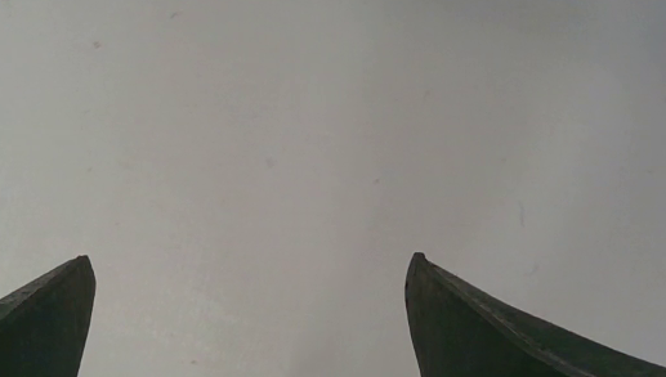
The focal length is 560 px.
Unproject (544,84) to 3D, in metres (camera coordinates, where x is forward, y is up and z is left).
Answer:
(0.401, 0.070, -0.140)

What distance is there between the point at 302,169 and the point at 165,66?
118 mm

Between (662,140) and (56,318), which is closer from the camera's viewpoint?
(56,318)

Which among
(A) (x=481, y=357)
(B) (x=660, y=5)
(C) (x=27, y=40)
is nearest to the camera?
(A) (x=481, y=357)

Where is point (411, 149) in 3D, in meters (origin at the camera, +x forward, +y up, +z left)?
(0.394, 0.026, -0.052)

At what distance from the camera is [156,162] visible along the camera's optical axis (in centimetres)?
37.8

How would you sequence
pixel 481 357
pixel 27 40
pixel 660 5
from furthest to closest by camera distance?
pixel 660 5
pixel 27 40
pixel 481 357

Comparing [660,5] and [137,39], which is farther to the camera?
[660,5]

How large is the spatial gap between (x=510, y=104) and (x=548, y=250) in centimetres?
10.4

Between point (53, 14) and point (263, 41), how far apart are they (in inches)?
5.79

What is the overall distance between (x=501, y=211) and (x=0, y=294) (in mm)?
363

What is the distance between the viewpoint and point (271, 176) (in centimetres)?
38.6

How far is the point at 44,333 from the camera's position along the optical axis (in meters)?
0.106

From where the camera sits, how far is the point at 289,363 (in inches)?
15.61

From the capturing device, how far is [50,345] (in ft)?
0.357

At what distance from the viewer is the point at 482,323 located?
105mm

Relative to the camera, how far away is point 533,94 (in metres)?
0.400

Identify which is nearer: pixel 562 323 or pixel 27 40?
pixel 27 40

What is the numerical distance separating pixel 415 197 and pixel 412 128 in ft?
0.157

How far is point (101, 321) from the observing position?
1.251ft

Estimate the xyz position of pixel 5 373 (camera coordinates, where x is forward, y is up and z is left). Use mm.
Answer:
(88, -32, 57)

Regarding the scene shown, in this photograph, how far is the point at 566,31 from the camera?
0.400 m

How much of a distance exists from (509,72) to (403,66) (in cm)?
7.1
